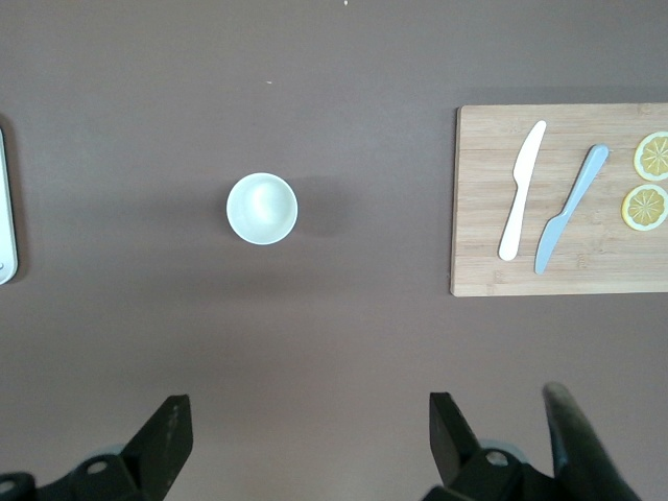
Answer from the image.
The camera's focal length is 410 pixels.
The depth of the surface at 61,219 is 50.9 centimeters.
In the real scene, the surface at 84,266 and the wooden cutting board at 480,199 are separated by 51.4 centimeters, point to point.
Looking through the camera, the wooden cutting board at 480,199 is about 49.9 centimeters away.
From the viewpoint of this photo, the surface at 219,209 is 51.1 centimeters away.
